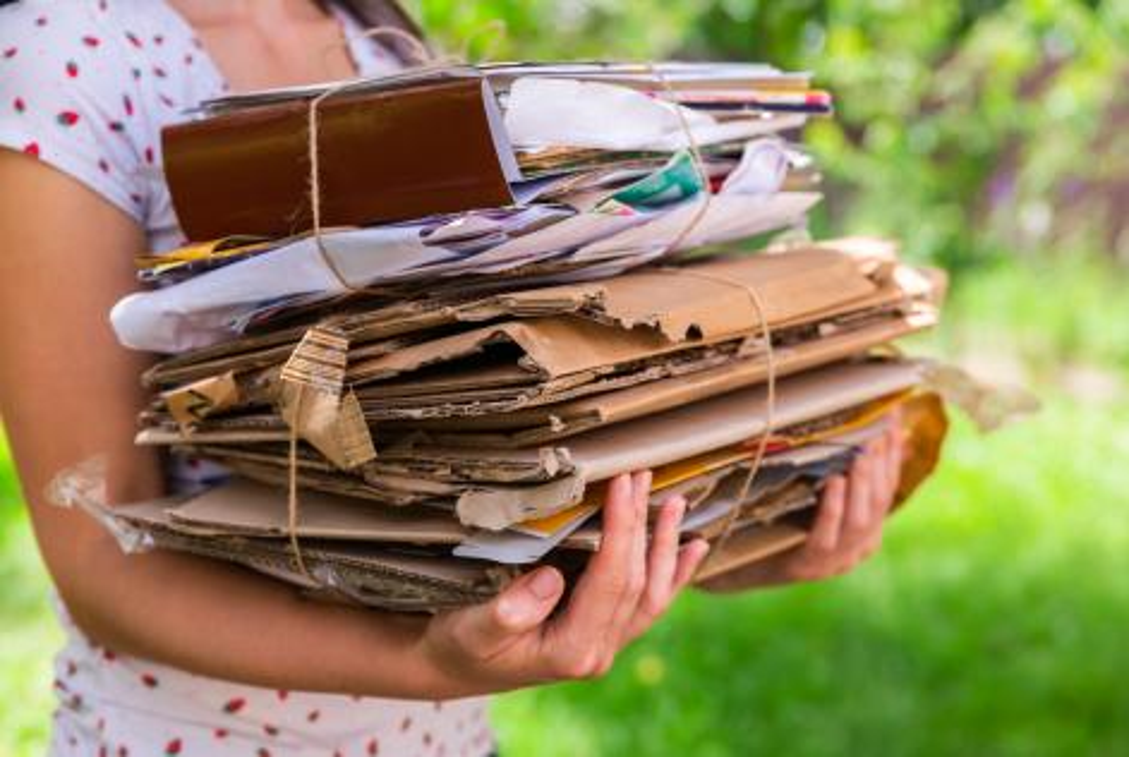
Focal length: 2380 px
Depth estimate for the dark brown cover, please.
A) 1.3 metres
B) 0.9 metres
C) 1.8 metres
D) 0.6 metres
A) 1.3 metres
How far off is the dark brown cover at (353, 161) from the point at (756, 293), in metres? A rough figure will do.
0.3 metres.
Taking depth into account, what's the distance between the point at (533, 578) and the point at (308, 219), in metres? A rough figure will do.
0.2 metres.
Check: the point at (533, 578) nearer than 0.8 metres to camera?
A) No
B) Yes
A) No
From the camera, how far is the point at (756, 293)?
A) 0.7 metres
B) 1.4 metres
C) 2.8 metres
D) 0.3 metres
B) 1.4 metres
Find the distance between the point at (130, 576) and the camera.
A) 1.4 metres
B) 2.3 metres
A) 1.4 metres
